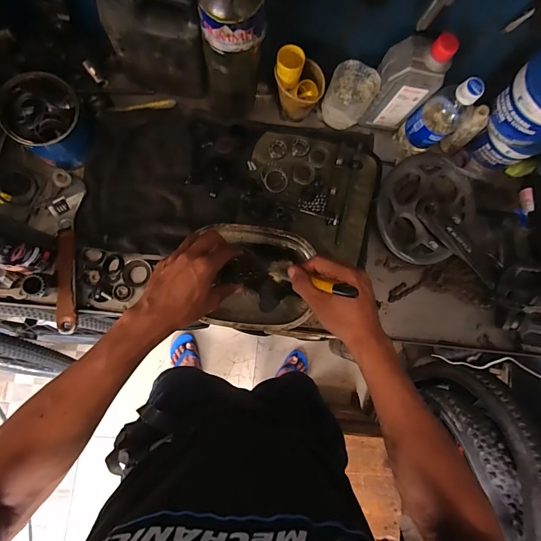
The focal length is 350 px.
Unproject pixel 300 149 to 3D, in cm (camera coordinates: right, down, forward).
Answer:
(5.0, -20.3, 58.8)

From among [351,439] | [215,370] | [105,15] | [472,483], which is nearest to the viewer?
[472,483]

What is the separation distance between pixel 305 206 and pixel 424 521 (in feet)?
1.45

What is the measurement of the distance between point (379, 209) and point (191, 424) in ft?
1.39

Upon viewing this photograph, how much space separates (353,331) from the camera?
0.42 meters

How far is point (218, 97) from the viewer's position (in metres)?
0.55

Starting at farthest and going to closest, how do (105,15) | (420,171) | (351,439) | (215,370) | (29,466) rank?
(215,370)
(351,439)
(420,171)
(105,15)
(29,466)

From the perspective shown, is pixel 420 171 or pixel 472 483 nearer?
pixel 472 483

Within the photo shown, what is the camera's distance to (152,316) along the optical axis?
0.39 metres

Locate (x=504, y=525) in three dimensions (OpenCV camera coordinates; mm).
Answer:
(599, 653, 899)

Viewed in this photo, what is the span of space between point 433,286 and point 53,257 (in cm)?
60.2

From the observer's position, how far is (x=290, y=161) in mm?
585

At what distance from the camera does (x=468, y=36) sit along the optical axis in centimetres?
48.7

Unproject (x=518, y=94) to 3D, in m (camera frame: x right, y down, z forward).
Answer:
(0.343, -0.243, 0.486)

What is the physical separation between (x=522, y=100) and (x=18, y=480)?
733 millimetres

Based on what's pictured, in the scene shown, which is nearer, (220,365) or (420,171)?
(420,171)

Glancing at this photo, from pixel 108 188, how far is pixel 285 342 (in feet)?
3.22

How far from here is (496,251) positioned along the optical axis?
63.2 centimetres

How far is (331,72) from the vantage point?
0.53 m

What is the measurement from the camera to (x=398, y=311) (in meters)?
0.59

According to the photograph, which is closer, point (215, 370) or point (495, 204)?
point (495, 204)

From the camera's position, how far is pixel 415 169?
1.912 feet

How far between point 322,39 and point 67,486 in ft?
4.92
